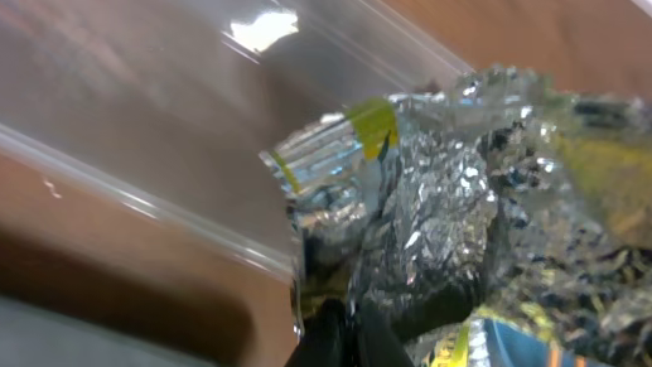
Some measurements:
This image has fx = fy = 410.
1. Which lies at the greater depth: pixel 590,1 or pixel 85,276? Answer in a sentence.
Comparing pixel 85,276 and pixel 590,1, the more distant object is pixel 590,1.
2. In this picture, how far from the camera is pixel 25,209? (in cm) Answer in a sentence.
The estimated depth of pixel 25,209 from the camera is 21.7 centimeters.
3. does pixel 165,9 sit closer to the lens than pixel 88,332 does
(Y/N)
N
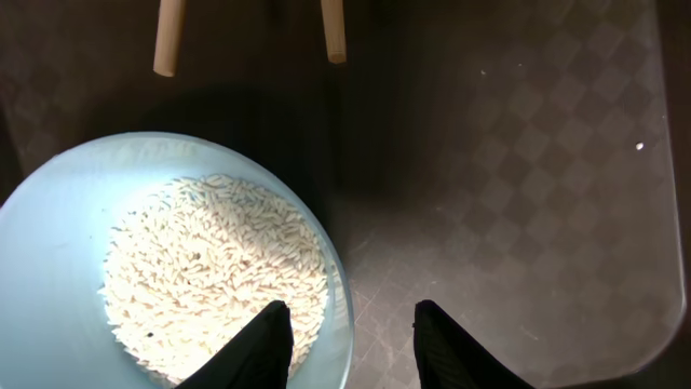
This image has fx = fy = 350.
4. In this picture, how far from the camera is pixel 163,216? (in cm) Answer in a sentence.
The estimated depth of pixel 163,216 from the camera is 14.2 centimeters.
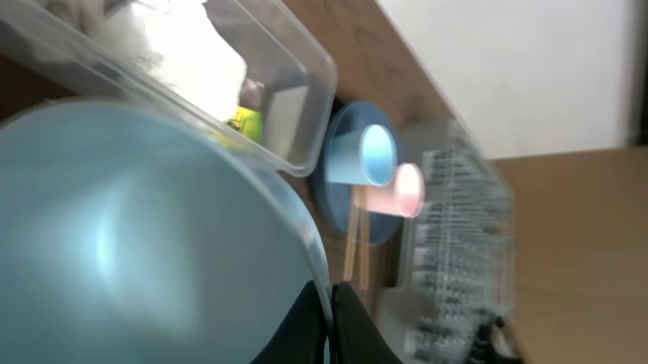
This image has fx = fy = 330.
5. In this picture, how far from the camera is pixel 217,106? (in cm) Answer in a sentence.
The estimated depth of pixel 217,106 from the camera is 29.6 centimeters.
